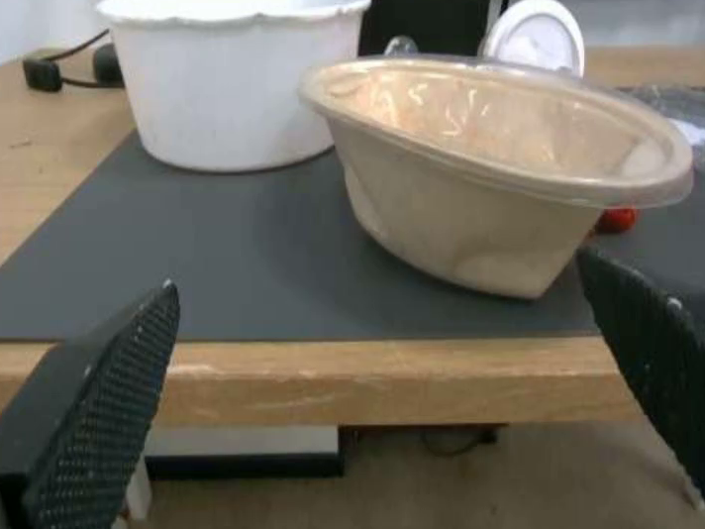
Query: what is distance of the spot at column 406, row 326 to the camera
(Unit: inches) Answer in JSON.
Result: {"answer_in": 9}
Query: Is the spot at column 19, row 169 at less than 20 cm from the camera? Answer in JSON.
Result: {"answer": false}
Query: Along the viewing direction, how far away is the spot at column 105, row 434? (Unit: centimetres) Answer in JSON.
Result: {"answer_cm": 9}
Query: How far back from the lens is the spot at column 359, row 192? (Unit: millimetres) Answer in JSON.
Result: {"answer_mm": 266}
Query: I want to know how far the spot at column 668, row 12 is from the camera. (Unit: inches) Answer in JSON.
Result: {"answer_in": 102}
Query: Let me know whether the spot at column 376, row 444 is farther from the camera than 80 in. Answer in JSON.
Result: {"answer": false}
